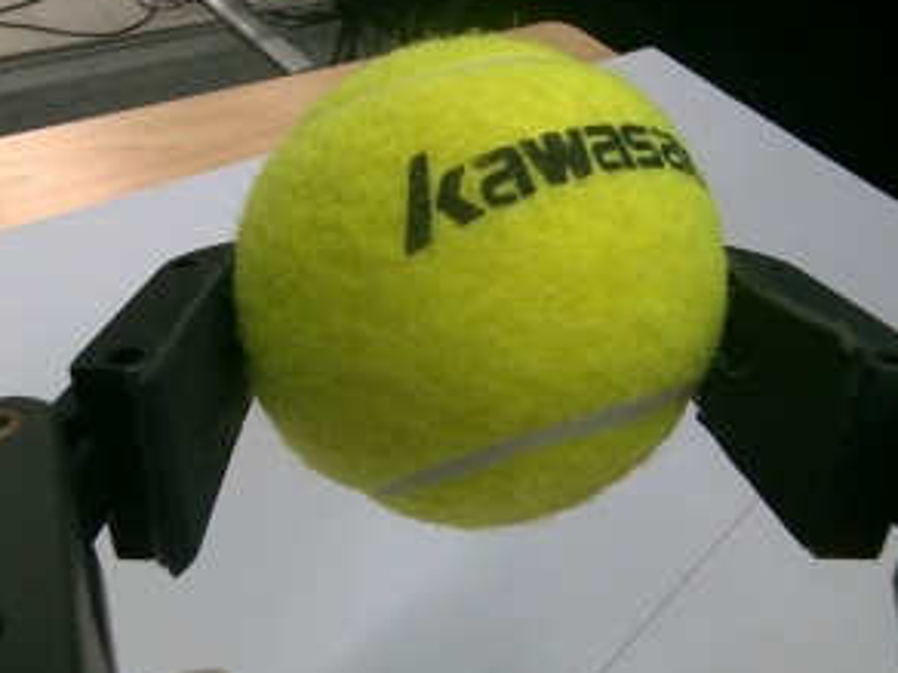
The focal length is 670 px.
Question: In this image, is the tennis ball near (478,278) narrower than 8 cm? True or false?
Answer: true

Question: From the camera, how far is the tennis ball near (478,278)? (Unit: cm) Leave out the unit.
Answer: 7

